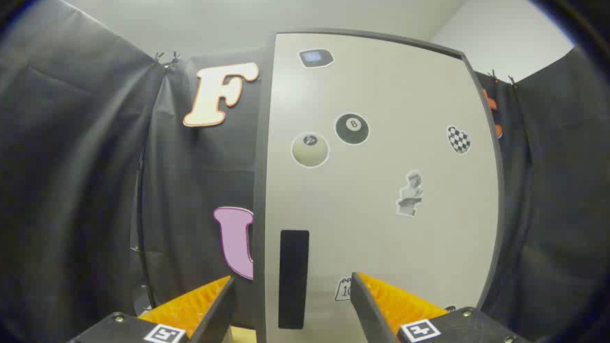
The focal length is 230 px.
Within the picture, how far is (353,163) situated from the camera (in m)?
0.281

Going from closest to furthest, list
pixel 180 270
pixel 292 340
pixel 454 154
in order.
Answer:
1. pixel 292 340
2. pixel 454 154
3. pixel 180 270

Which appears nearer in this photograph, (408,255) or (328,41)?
(408,255)

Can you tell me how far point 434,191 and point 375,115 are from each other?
0.145 metres

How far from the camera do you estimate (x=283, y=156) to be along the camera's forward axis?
0.284 m

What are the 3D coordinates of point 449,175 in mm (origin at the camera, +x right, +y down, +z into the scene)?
(205, 3, 276)

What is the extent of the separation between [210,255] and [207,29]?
4.595 feet

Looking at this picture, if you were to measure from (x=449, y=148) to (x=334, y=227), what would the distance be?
0.709 ft

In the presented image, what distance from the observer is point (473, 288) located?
235mm

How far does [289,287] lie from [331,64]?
0.370m

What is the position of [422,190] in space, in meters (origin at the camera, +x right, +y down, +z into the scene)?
(0.155, 0.026, 0.271)

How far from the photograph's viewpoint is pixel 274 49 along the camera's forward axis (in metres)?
0.332

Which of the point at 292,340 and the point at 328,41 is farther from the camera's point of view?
the point at 328,41

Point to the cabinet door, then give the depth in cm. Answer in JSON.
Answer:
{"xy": [380, 207], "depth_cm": 26.7}

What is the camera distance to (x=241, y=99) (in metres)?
0.825

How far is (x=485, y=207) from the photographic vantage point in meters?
0.266

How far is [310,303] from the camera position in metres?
0.238

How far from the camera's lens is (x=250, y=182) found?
763 millimetres
